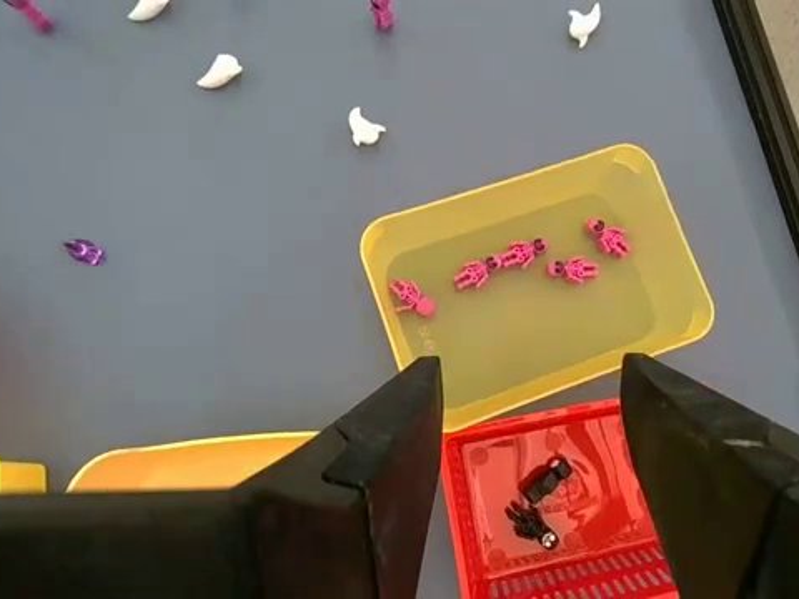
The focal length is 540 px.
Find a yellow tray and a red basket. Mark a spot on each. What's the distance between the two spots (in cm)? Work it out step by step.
Yellow tray: pixel (526, 335), depth ≈ 36.8 cm
Red basket: pixel (605, 564), depth ≈ 33.7 cm
Offset across the image ≈ 14.9 cm
Depth offset = 36.8 − 33.7 = 3.1 cm
Total distance = √(offset across the image² + depth offset²) = √(14.9² + 3.1²) = 15.2 cm
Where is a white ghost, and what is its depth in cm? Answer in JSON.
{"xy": [223, 69], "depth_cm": 37.6}
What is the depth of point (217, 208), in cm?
36.7
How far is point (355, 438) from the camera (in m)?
0.071
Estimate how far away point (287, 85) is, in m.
0.386
